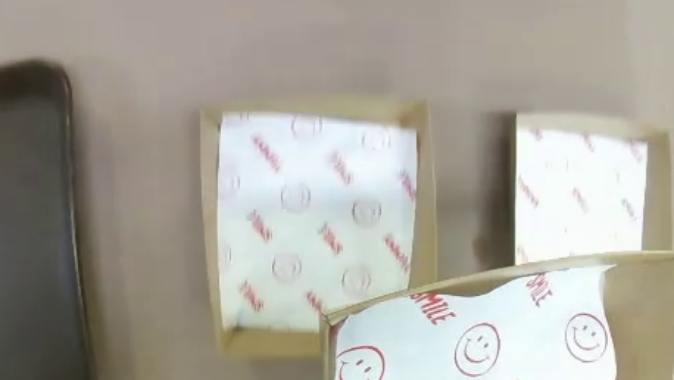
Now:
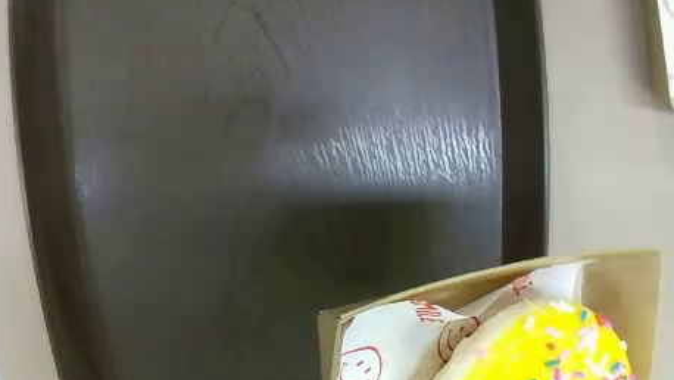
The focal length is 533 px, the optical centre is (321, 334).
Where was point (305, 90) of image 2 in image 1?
out of view
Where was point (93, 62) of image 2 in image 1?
out of view
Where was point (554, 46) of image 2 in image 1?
[125, 296]
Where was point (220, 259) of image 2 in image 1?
out of view
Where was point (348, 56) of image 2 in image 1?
out of view
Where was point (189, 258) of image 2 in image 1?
out of view
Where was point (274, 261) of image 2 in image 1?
out of view
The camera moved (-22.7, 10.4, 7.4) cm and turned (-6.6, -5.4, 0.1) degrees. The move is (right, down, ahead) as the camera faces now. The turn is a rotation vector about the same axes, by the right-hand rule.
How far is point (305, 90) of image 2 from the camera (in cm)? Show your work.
In image 1: out of view, so can't triangulate
Depth: about 26.5 cm
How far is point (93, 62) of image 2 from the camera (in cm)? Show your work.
In image 1: out of view, so can't triangulate
Depth: about 25.7 cm
